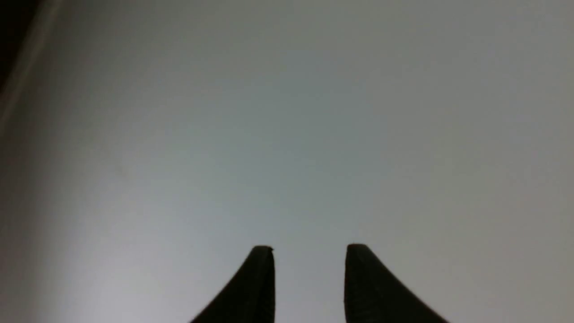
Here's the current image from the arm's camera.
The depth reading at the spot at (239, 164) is 379 millimetres.
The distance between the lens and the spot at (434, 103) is 343 millimetres.
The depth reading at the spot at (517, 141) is 332 millimetres.
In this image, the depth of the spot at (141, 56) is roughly 394 millimetres.
